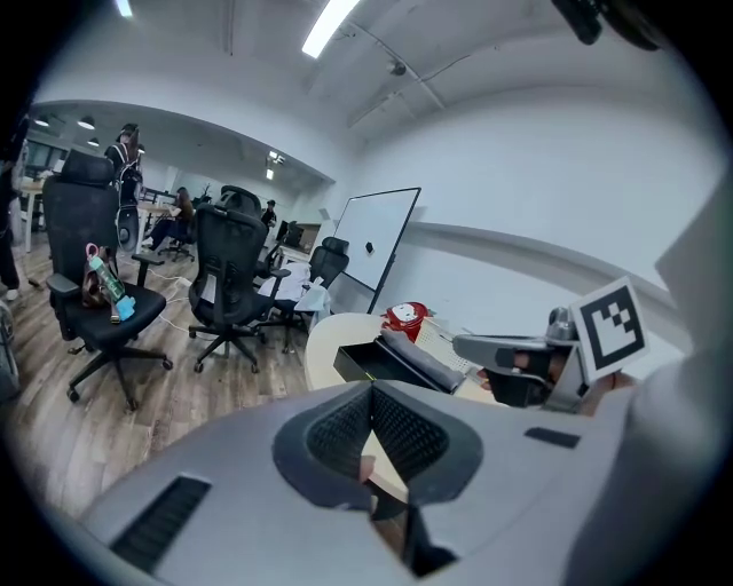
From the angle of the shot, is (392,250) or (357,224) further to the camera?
(357,224)

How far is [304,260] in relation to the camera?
2.092 metres

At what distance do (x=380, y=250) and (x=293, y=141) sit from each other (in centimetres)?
239.2

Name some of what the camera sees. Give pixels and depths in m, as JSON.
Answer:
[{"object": "box", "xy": [373, 364], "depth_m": 0.445}]

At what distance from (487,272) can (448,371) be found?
85.6 centimetres

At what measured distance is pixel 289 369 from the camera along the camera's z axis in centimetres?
125.3

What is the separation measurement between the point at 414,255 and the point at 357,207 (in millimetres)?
904

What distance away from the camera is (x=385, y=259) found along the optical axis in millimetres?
1301

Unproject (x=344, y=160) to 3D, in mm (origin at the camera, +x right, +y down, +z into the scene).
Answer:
(-398, -2227, 2461)

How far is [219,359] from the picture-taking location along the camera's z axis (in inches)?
38.53

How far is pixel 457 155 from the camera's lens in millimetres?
1097

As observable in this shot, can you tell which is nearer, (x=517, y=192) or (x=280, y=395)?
(x=517, y=192)

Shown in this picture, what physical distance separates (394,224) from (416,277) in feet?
1.503

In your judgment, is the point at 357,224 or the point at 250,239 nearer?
the point at 250,239

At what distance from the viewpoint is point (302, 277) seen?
5.337 ft

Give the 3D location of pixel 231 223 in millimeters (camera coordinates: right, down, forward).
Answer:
(-698, -359, 717)

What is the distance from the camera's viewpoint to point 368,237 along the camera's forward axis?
1537 millimetres

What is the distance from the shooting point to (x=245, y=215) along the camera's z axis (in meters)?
0.707
